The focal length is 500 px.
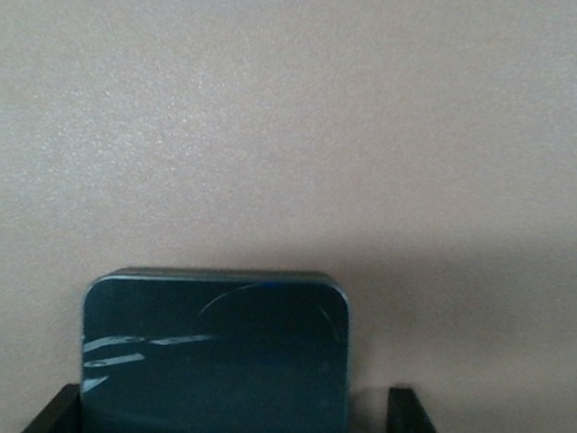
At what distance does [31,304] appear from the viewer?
15.1cm

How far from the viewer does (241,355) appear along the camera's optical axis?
137 mm

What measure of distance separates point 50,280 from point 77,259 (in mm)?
11

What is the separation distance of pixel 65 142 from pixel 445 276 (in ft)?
0.399

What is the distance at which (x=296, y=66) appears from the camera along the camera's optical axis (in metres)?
0.151

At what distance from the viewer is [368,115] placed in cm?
15.1

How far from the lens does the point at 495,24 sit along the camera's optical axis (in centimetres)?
15.1

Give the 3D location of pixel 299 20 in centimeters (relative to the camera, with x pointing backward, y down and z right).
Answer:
(-15.1, -5.9, 0.3)

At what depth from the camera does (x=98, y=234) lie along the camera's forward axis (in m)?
0.151

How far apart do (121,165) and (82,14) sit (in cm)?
4.8

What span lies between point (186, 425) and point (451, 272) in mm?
88

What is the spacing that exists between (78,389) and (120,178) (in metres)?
0.062

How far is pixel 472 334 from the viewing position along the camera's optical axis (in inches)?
5.95

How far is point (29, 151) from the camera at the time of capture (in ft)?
0.496

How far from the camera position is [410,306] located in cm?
15.1

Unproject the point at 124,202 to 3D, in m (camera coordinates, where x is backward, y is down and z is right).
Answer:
(-0.151, -0.004, -0.050)

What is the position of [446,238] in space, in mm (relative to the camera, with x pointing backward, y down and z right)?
(-151, 7, 47)
